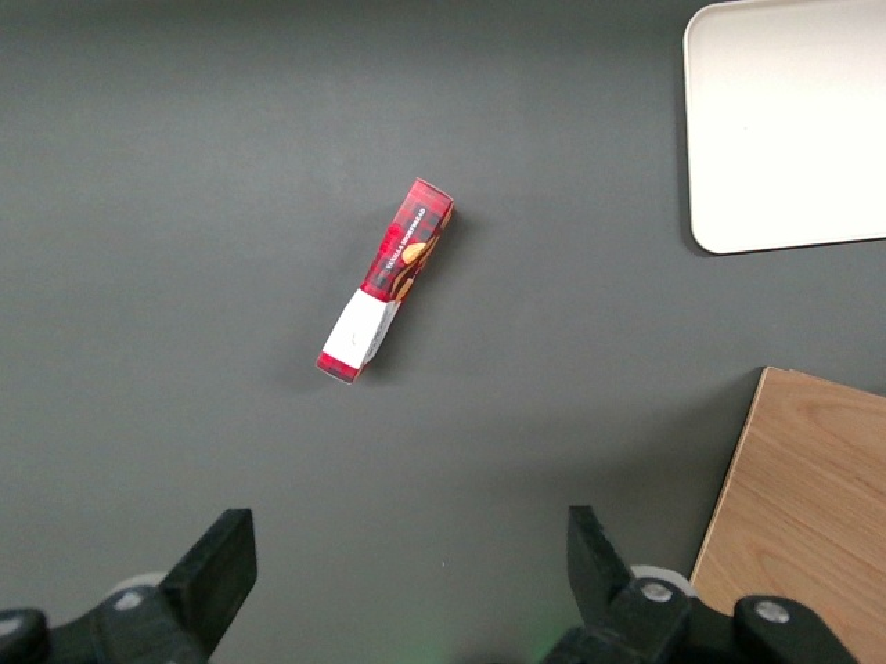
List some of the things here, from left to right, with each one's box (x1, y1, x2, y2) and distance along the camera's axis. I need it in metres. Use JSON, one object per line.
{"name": "red snack box", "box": [317, 180, 454, 383], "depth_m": 0.522}
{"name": "white tray", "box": [684, 0, 886, 253], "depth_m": 0.593}

